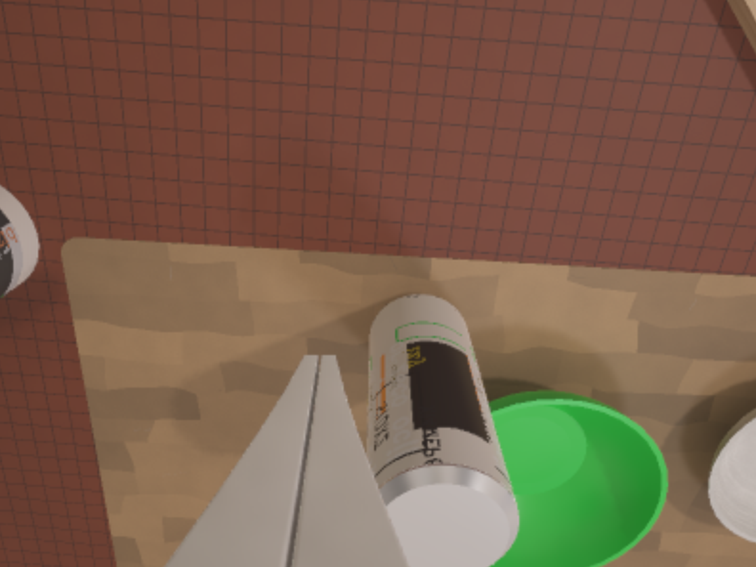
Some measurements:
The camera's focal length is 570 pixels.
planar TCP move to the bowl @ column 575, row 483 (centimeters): 13.8 to the right and 18.3 down
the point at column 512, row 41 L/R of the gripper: right
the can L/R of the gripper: right
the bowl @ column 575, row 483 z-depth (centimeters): 34.5
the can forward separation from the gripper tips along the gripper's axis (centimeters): 4.6
